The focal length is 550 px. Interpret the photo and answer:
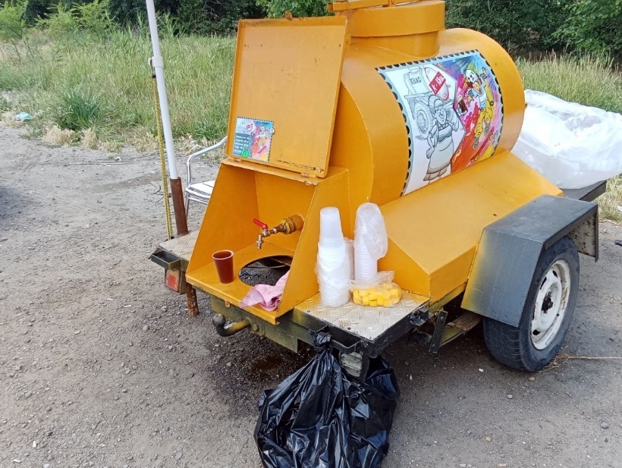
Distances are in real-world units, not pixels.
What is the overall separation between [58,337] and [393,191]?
2523 millimetres

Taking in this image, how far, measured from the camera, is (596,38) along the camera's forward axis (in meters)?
12.6

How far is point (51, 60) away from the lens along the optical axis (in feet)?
37.5

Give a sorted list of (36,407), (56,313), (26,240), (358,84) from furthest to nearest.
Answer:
(26,240) → (56,313) → (36,407) → (358,84)

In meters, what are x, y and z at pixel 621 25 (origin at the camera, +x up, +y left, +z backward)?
(4.60, -6.86, -12.02)

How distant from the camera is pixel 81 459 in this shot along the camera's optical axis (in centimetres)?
276

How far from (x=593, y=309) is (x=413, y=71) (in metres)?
2.23

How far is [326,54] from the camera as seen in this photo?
2.63 m

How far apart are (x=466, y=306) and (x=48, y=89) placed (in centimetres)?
975

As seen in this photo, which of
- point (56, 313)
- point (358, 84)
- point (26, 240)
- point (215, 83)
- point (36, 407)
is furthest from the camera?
point (215, 83)

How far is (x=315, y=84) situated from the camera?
2.68 metres

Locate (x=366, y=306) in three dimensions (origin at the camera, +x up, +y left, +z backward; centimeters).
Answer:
(-34, -27, -262)

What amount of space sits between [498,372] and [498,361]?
2.7 inches

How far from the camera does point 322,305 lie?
8.73 ft

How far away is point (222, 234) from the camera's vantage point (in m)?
3.22

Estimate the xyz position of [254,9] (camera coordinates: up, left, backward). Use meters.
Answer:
(10.08, 2.53, -24.86)

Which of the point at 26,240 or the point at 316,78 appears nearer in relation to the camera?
the point at 316,78

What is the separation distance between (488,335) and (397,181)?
41.1 inches

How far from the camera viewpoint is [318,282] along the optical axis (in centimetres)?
274

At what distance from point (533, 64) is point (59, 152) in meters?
8.33

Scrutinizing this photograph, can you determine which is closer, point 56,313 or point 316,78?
point 316,78

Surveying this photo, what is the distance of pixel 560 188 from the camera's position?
4350mm

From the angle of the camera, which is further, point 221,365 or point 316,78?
point 221,365
